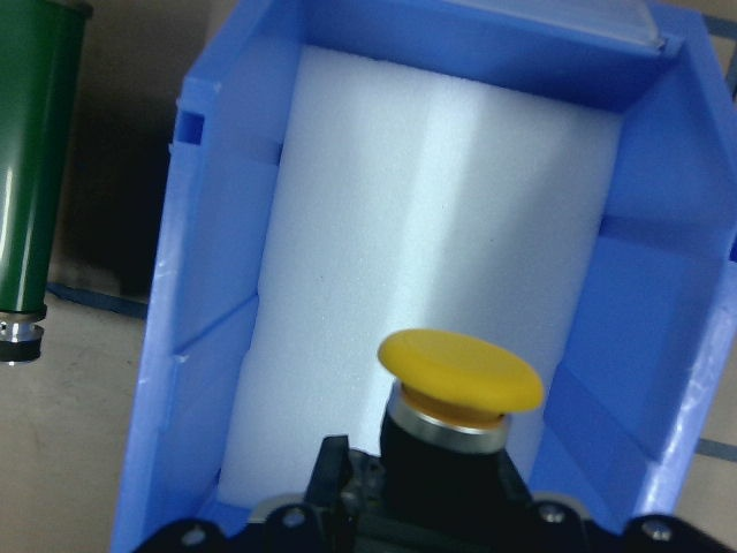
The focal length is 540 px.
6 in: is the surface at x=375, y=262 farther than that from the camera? Yes.
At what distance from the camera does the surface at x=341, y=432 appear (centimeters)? 31.1 cm.
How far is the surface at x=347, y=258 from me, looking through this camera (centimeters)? 29.7 cm.
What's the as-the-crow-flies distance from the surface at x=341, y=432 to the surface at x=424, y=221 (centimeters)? 13.0 cm.
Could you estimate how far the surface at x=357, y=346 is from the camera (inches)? 12.0 in.
